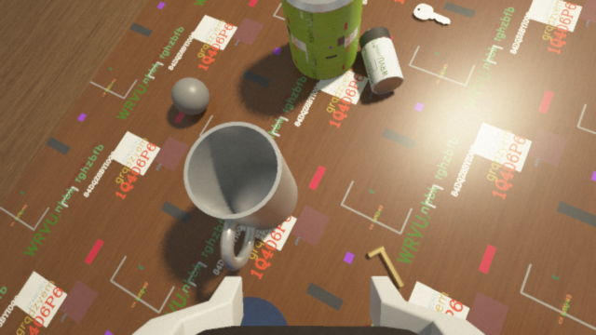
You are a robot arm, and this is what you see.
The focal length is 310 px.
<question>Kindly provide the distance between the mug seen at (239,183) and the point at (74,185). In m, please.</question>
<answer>roughly 0.191 m</answer>
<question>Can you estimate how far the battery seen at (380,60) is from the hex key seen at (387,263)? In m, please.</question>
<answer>roughly 0.199 m</answer>
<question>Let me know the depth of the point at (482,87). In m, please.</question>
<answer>roughly 0.333 m</answer>
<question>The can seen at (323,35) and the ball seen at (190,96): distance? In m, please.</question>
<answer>roughly 0.149 m</answer>
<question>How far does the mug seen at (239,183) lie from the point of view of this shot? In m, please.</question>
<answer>roughly 0.328 m</answer>
